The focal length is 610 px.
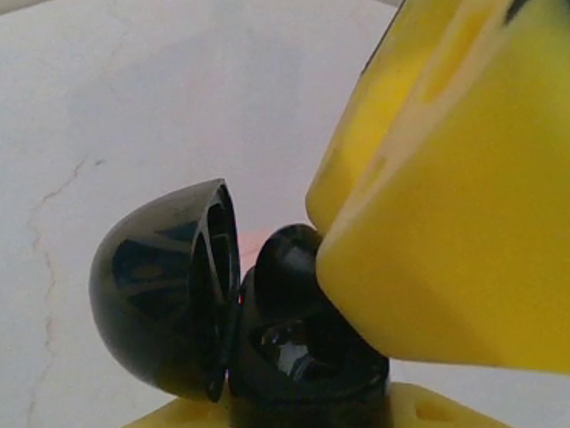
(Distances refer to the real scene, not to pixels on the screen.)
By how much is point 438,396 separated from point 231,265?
0.038 metres

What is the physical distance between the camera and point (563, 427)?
277 mm

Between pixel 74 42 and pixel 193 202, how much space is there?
0.482 meters

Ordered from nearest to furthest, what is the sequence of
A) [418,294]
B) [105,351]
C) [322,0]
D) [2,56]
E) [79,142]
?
[418,294] → [105,351] → [79,142] → [2,56] → [322,0]

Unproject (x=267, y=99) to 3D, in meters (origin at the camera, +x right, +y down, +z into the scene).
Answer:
(-0.014, -0.090, 0.474)

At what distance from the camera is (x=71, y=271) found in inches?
12.60

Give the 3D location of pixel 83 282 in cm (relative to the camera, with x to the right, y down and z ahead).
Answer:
(-10.3, 3.5, 31.4)

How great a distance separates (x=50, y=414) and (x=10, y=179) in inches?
6.63

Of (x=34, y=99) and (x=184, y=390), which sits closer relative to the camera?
(x=184, y=390)

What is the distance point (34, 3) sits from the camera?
600mm

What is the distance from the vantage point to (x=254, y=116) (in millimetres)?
454

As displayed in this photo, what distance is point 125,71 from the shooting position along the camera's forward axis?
1.589ft

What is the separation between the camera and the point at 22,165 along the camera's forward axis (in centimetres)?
38.1

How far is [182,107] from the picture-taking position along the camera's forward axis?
453mm

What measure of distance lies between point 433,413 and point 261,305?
2.7 cm

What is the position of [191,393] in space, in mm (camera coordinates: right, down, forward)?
(-11, 20, 70)

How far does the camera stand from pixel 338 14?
622 mm

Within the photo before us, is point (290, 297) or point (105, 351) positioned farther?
point (105, 351)

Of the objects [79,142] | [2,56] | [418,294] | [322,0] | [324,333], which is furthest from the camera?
[322,0]

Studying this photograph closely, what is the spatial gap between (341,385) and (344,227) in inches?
0.77

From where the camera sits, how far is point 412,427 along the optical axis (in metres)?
0.074

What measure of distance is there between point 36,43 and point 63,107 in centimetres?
10.5

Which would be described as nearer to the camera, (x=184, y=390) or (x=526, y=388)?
(x=184, y=390)
